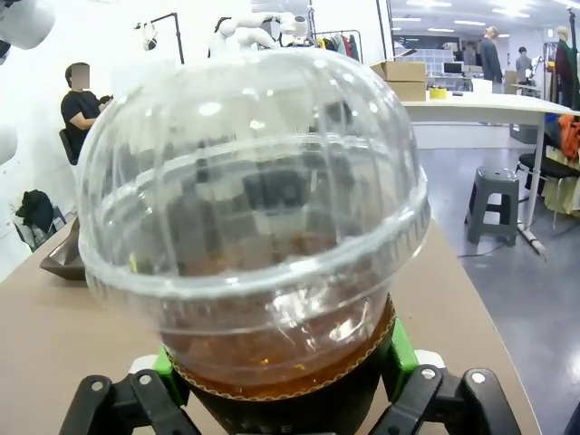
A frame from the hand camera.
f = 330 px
> How far away from the viewer does the cup wall seen at [273, 367] sit?
80 mm
> how far away is the cup wall seen at [273, 367] from point [244, 146]
56 mm
> Find the distance between point [88, 313] and the camera.
274 mm
